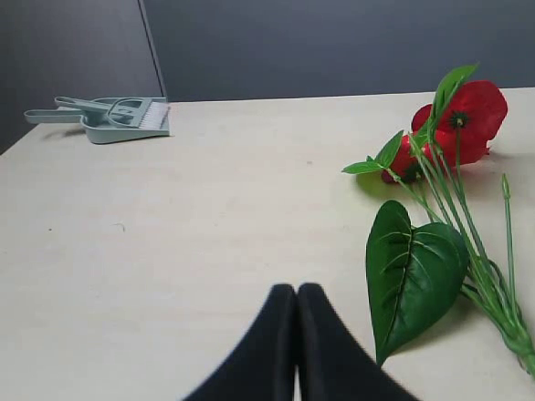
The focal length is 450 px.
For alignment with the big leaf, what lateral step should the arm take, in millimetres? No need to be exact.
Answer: 82 millimetres to the right
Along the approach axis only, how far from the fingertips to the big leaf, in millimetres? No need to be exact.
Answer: approx. 176 millimetres
